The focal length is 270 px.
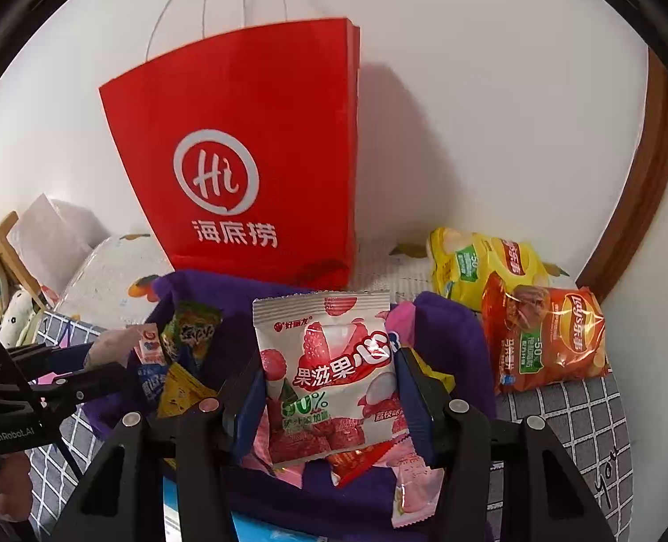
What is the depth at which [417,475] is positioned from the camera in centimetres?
15.1

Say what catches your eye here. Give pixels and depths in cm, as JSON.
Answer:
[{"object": "lychee packet", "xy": [328, 376], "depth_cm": 10.0}, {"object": "red bag", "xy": [250, 159], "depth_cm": 19.2}]

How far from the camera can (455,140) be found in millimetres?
277

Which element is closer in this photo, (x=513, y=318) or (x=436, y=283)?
(x=513, y=318)

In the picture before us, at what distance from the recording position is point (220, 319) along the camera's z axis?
0.267 metres

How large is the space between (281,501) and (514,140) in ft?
1.464

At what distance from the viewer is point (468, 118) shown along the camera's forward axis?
0.254 meters

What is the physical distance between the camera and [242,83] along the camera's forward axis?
148 mm

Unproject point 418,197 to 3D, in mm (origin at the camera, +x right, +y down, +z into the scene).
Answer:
(111, -97, 337)

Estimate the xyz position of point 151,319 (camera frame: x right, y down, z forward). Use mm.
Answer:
(-196, 50, 243)

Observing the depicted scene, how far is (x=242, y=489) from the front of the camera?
0.156 metres

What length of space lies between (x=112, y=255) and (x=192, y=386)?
0.371 metres

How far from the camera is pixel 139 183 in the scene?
215 mm

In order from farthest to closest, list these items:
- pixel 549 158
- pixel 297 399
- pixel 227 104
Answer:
pixel 549 158 → pixel 227 104 → pixel 297 399

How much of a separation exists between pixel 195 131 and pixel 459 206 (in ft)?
1.060

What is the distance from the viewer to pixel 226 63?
0.136m

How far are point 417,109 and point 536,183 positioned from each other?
19.8 cm
